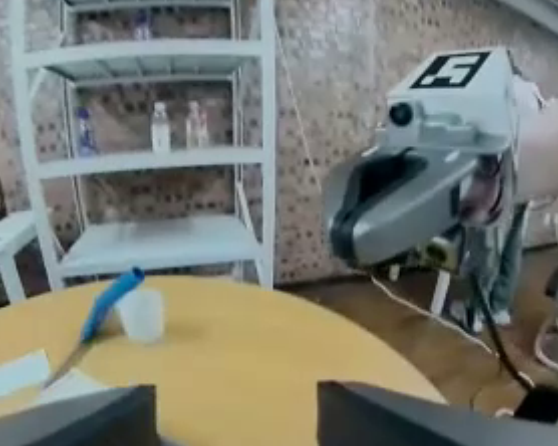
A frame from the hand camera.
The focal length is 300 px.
**Question:** Find a small white cup. Give the pixel, then the depth in mm.
**Answer:** x=139, y=314, 452 millimetres

**Question:** which of point x=392, y=79 and point x=428, y=219 does the camera see from farther away
**Answer:** Point x=392, y=79

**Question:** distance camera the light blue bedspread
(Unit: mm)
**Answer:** Not in view

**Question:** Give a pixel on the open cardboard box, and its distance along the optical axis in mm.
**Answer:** Can't see any open cardboard box

**Question:** how far is it point x=428, y=155 to point x=426, y=171
(Unit: mm)
**Answer:** 22 millimetres

